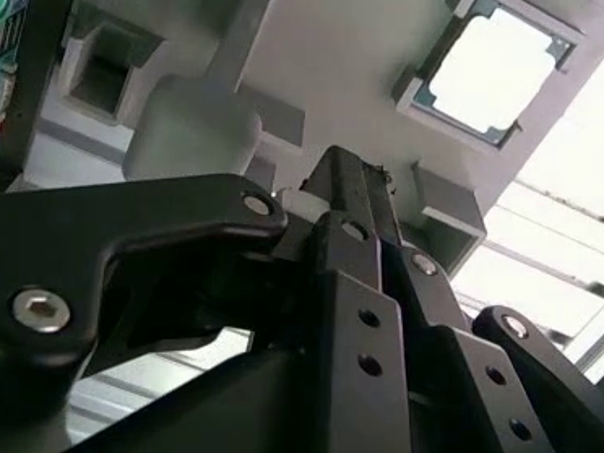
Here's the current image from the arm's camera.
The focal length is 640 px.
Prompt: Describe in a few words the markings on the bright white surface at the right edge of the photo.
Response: thin, dark, roughly parallel lines

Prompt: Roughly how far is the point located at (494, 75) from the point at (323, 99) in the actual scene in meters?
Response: 0.076

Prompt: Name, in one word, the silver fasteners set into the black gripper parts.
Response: screws

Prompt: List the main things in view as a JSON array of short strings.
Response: ["black gripper", "silver screws", "grey surface with raised frames", "bright white square-like piece", "white lined surface"]

